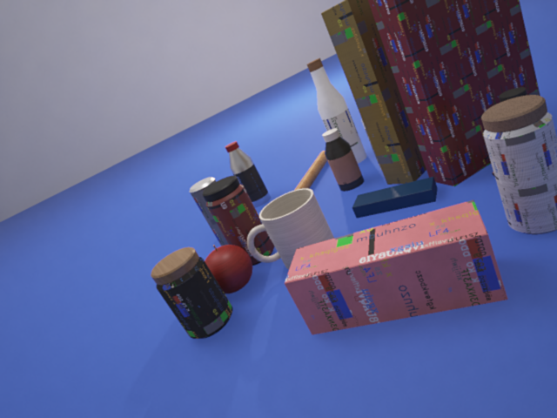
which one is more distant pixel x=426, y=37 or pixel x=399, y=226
pixel x=426, y=37

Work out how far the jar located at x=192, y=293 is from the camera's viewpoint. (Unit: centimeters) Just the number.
51.0

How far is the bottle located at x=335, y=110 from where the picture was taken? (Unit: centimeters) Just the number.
83.2

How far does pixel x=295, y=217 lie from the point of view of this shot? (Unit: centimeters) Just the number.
54.9

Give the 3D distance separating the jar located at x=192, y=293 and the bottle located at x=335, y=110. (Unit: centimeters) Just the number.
50.1

